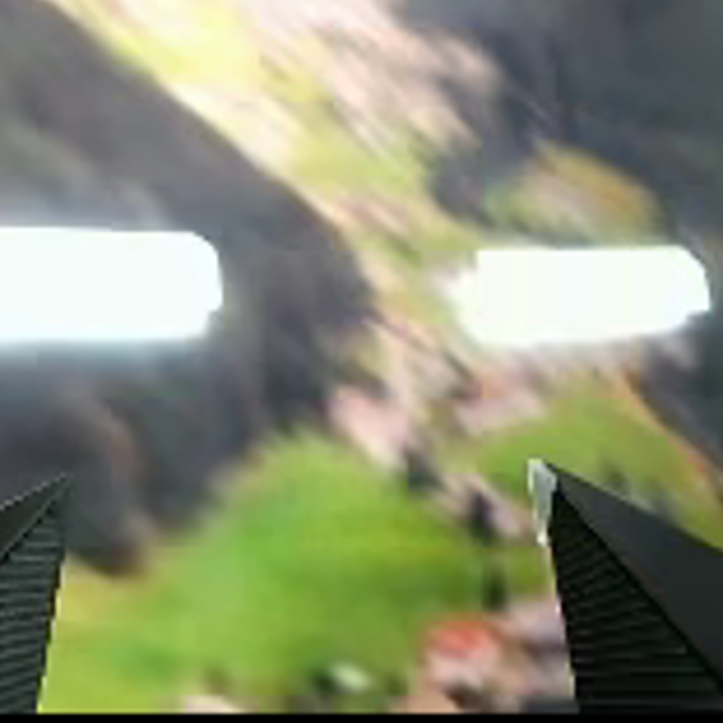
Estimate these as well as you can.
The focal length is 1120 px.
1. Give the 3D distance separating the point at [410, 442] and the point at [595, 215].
around 0.170 m
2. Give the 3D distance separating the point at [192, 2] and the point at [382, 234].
around 0.118 m
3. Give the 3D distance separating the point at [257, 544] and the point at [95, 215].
around 0.130 m
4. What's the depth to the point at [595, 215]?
around 0.546 m
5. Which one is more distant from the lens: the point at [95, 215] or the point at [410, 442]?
the point at [410, 442]
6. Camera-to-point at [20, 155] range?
around 0.361 m
